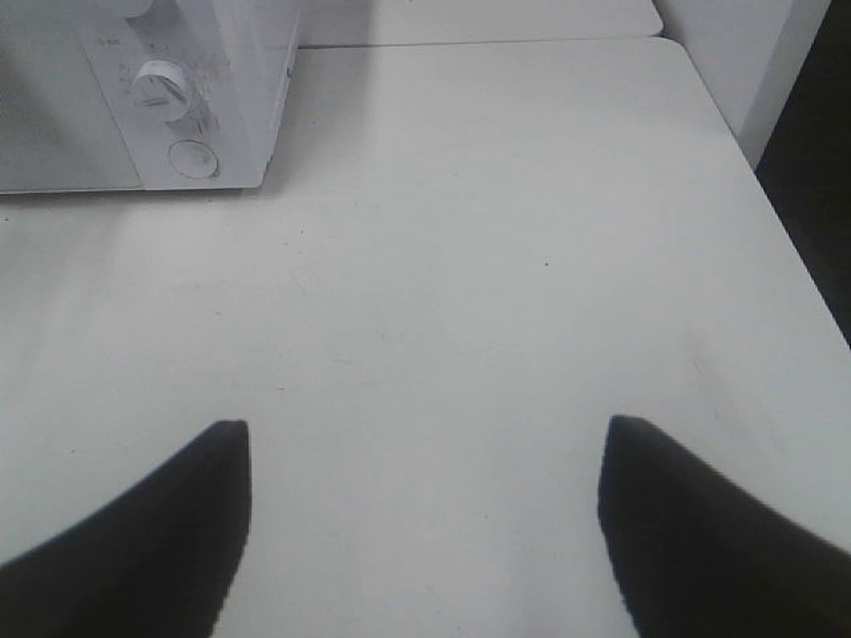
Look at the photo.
[INFO] EE vertical move in image to aim at the white round plastic knob at column 164, row 92: up
[INFO] distance from fingertips to the round button at column 193, row 158: 439 mm
[INFO] the white round plastic knob at column 164, row 92 along-axis distance ahead of gripper: 361 mm
[INFO] the white round plastic knob at column 164, row 92 side relative to gripper (left/right): left
